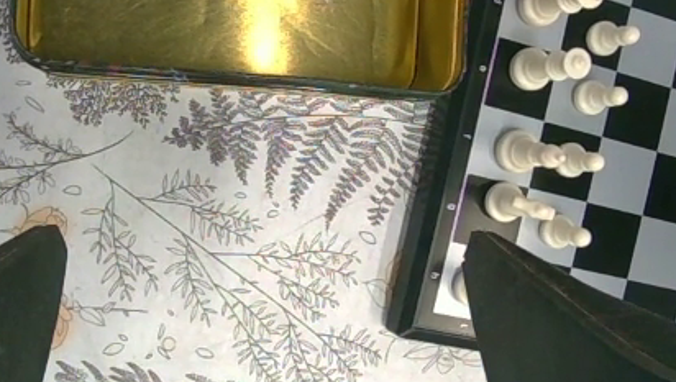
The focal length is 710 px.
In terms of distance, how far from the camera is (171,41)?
0.949 feet

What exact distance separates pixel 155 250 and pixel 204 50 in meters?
0.088

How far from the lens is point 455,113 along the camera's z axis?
32.0 cm

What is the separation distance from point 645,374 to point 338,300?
0.249 metres

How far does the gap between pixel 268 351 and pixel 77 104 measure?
137 mm

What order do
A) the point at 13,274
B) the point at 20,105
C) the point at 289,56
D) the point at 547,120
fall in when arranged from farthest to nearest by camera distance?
1. the point at 547,120
2. the point at 289,56
3. the point at 20,105
4. the point at 13,274

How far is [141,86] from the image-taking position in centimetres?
29.1

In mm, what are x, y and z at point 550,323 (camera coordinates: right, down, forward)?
(31, 19, 108)

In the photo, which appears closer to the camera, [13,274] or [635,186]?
[13,274]

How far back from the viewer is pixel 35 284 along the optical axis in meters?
0.125

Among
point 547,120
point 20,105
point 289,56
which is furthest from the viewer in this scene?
point 547,120

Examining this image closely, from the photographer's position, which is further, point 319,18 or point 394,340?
point 394,340

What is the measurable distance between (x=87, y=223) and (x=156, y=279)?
3.8cm

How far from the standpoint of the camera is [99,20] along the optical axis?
280 mm

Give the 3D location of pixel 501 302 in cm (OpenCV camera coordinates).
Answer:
(2.9, 2.0, 12.9)

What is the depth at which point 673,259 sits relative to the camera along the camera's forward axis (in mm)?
359

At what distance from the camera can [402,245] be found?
0.334 meters

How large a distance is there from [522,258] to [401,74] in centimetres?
20.4

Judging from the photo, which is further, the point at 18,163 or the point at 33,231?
the point at 18,163

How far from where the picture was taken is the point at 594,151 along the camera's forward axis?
13.41 inches

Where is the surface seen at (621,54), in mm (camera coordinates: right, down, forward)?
(132, -64, 340)

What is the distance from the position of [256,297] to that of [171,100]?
0.310 feet

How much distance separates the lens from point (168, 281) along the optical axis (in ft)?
0.992
